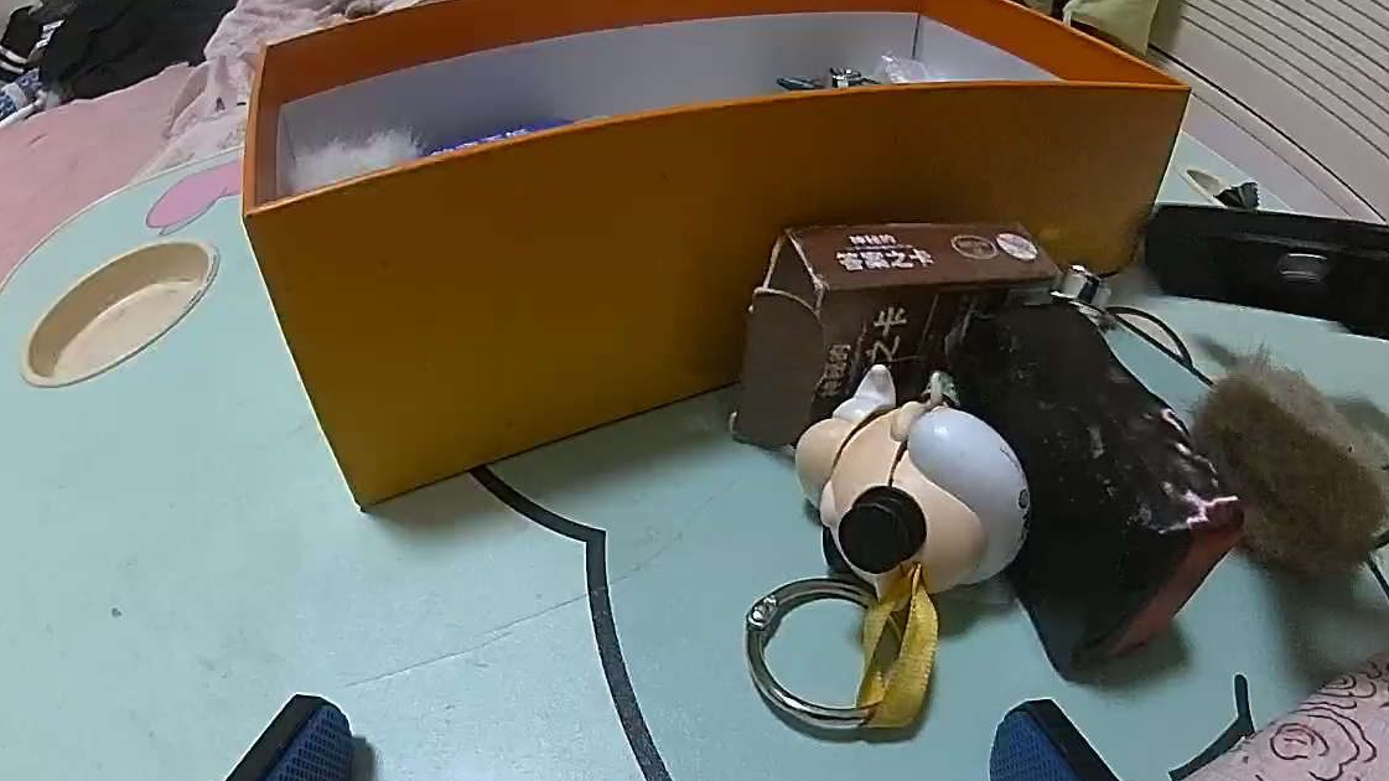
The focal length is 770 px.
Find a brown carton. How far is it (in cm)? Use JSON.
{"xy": [872, 330], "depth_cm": 13.7}
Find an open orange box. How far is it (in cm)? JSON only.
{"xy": [625, 280], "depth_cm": 13.6}
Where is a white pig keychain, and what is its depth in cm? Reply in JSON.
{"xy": [922, 491], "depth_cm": 11.6}
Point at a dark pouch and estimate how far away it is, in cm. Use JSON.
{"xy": [1108, 479], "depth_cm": 10.9}
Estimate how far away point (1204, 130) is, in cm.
79.7
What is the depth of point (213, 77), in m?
0.635
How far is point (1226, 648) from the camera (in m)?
0.127
